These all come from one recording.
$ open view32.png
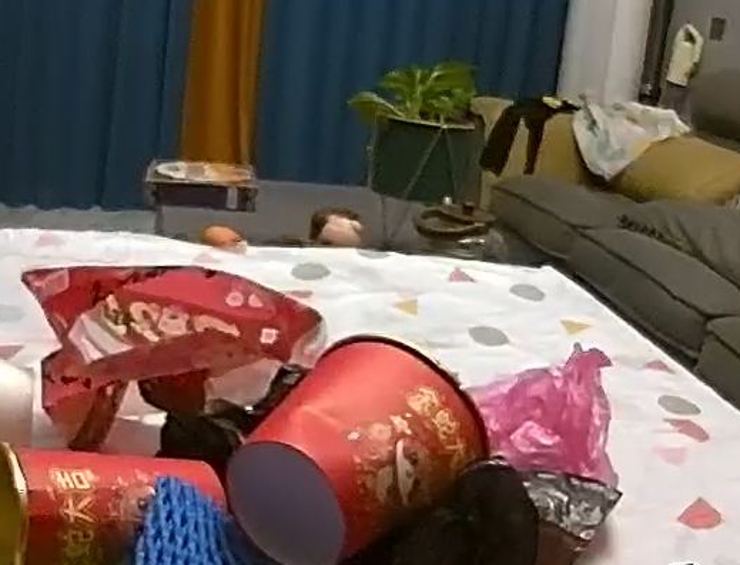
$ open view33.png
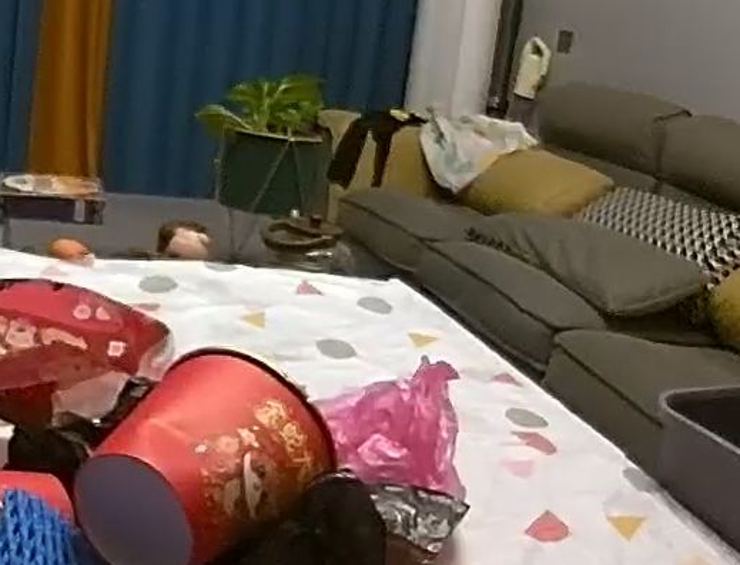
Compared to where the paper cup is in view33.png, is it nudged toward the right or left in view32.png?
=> Right.
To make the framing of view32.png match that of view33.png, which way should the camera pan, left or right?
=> Right.
